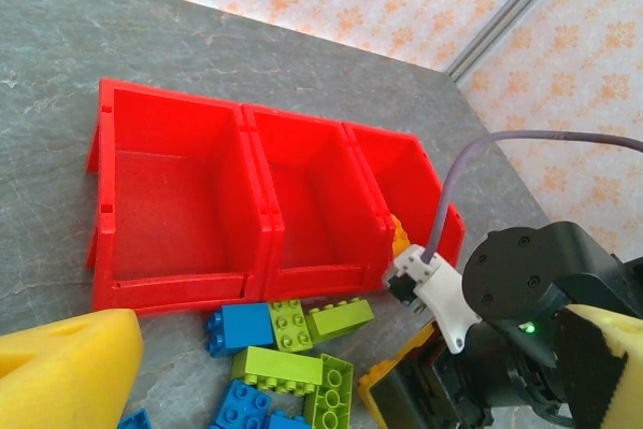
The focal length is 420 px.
From the hand's current position, the red tray near (172, 295) is to the left.
Ignoring sideways offset, the red tray near (172, 295) is ahead of the fingertips along the approach axis by 16.0 centimeters.
